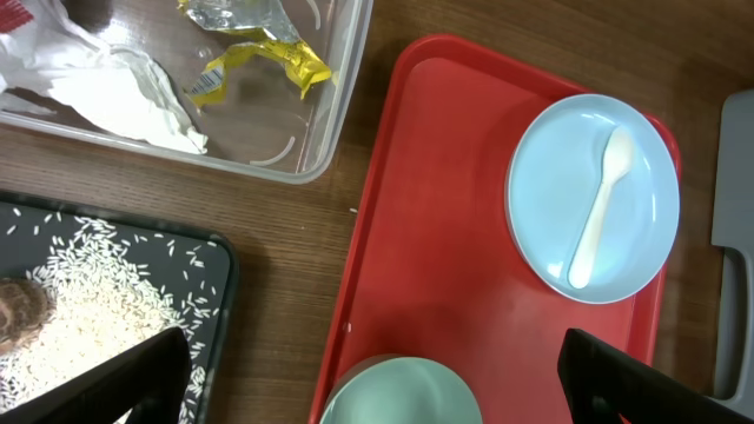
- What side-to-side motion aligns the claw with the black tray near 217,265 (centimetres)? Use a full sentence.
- Centering the tool tip on the black tray near 217,265 calls for a sideways translation of 11.4 cm left.
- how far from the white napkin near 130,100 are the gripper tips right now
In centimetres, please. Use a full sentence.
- The distance from the fingertips to the white napkin near 130,100 is 23.2 cm.
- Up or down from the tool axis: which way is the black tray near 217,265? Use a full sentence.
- In the end effector's frame, pointing straight at the black tray near 217,265 requires the gripper to move down.
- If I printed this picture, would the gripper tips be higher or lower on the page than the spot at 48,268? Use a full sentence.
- In the picture, the gripper tips appear lower than the spot at 48,268.
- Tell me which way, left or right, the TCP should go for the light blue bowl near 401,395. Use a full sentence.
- Aligning the TCP with the light blue bowl near 401,395 requires a shift to the right.
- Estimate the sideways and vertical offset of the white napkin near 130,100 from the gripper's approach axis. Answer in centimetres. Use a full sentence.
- The alignment correction needed for the white napkin near 130,100 in the gripper frame is 15.4 cm left and 3.2 cm up.
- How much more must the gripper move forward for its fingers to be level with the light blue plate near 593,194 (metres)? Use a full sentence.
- Along the gripper's pointing direction, the light blue plate near 593,194 lies ahead of the fingertips by 0.255 m.
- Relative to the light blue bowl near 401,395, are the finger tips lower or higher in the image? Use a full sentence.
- The finger tips are higher in the image.
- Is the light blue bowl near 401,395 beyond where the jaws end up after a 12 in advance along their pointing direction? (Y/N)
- N
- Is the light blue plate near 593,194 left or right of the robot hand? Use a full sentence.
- Relative to my fingers, the light blue plate near 593,194 is on my right.
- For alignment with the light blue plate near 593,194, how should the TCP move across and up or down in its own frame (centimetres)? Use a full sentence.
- The in-plane displacement from the gripper axis to the light blue plate near 593,194 amounts to 20.1 cm right and 6.8 cm down.
